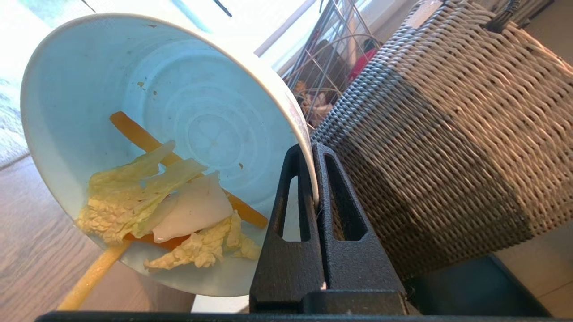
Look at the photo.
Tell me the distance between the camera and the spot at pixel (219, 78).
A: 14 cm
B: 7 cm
A
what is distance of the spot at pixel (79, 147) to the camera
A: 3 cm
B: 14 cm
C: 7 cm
B
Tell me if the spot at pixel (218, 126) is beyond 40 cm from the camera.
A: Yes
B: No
B
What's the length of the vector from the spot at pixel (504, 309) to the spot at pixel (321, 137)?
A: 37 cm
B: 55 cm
B
